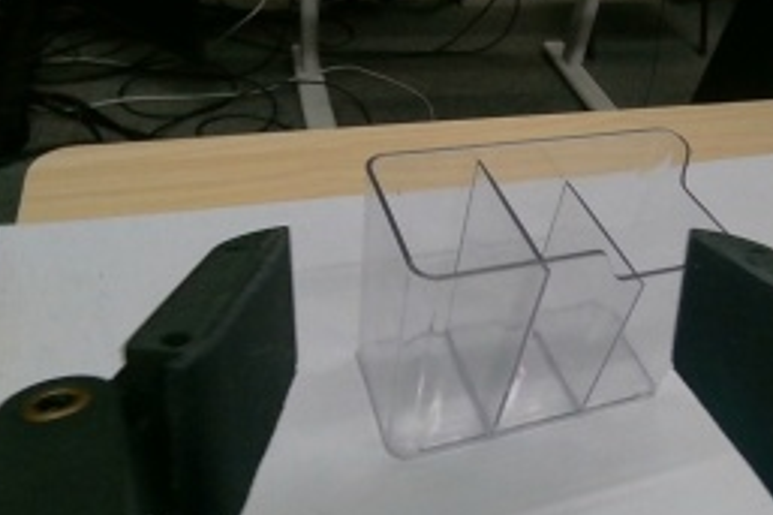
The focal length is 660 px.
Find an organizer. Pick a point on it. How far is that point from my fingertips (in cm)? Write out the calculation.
Where the fingertips would meet: at (500, 311), depth ≈ 11.4 cm
Organizer: at (470, 275), depth ≈ 19.2 cm
Forward = object depth - fingertip depth = 19.2 - 11.4 = 7.8 cm
Right of the fingertips ≈ -0.2 cm
Down from the fingertips ≈ -0.5 cm
Distance = √(forward² + right² + down²) = √(7.8² + (-0.2)² + (-0.5)²) = 7.8 cm
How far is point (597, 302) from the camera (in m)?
0.223
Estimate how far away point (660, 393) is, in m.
0.297
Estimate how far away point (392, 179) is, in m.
0.228
